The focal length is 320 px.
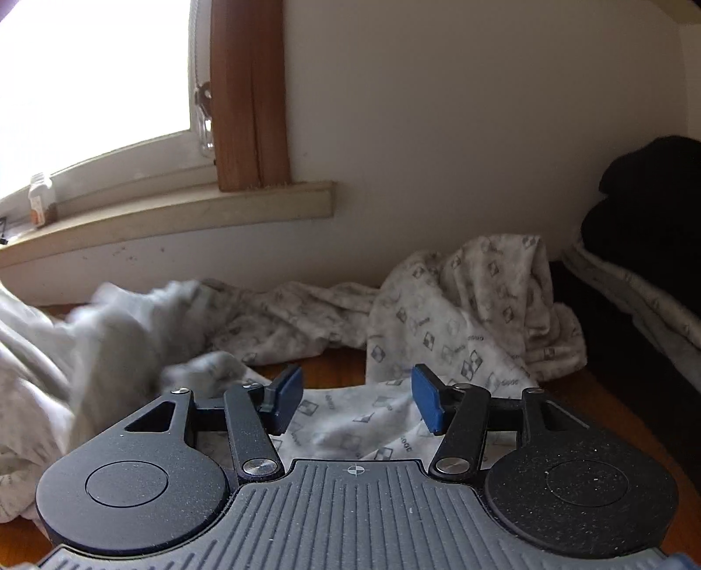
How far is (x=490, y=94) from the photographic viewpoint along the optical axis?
27.8 cm

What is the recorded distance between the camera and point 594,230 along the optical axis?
30.7cm

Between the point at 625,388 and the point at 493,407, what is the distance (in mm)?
198

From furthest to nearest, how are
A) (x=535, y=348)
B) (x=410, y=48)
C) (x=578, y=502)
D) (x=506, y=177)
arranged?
(x=506, y=177) > (x=410, y=48) > (x=535, y=348) > (x=578, y=502)

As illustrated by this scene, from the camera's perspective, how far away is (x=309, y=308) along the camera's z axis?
0.275 m

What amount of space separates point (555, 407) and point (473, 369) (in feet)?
0.357

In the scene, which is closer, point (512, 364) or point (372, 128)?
point (512, 364)

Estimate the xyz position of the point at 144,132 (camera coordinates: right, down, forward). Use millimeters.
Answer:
(-309, -235, 379)

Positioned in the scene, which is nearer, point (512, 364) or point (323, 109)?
point (512, 364)

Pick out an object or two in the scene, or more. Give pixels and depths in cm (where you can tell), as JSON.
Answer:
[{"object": "dark garment", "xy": [644, 211]}, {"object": "wooden table", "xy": [338, 373], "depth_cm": 23.1}, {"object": "small bottle", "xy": [40, 197]}, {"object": "window sill", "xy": [175, 215]}]

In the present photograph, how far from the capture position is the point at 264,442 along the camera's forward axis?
0.065m

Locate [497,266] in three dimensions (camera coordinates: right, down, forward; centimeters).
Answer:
(10.4, -1.8, 22.4)

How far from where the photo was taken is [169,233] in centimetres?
28.2

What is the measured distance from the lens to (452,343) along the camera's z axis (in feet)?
0.651

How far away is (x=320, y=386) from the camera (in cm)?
22.1

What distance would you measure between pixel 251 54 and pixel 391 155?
0.559 feet

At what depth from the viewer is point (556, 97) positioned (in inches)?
10.94

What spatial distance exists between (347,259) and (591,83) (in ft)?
1.263
